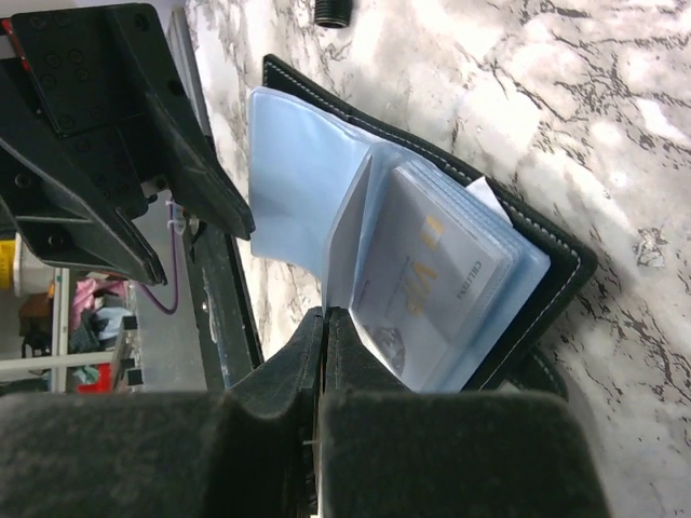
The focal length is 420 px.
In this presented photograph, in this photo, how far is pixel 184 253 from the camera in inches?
22.03

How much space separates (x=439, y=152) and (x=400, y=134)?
0.065 ft

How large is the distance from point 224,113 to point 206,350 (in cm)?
25.7

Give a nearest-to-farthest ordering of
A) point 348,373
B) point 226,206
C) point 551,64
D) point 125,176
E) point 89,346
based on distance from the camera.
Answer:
point 348,373 < point 551,64 < point 226,206 < point 125,176 < point 89,346

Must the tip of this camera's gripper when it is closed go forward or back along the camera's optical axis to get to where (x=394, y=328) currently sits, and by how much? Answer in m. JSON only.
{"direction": "forward", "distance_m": 0.024}

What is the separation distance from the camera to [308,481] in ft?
0.21

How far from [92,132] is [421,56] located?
0.541 ft

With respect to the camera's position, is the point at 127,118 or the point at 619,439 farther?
the point at 127,118

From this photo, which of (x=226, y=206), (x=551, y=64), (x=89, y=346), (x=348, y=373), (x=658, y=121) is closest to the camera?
(x=348, y=373)

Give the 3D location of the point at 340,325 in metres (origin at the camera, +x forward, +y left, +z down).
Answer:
(0.123, 0.002, 0.018)

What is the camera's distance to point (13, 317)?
2098mm

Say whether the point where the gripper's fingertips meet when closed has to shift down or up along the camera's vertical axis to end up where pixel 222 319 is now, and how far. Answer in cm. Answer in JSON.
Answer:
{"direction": "down", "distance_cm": 4.0}

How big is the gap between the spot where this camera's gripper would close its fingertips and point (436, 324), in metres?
0.04

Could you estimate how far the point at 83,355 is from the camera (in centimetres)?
189.2

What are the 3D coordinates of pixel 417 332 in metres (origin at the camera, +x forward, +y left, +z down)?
(0.161, -0.026, 0.027)

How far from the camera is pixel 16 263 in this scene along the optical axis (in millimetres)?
1990

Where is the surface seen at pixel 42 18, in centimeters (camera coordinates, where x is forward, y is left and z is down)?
(18.1, 13.3, -10.5)

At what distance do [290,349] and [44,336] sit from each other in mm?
2495

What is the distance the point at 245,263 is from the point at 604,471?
1.025 ft

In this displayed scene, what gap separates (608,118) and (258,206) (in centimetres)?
14.8

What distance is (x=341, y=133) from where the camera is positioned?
6.46 inches

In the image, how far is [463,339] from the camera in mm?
142

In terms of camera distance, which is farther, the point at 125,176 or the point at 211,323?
the point at 211,323

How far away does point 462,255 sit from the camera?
13.6cm

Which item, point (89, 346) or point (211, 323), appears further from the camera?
point (89, 346)

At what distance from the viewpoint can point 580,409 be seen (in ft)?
0.46

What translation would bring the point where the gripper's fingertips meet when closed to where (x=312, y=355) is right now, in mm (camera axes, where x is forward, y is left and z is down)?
(-51, 3, 2)
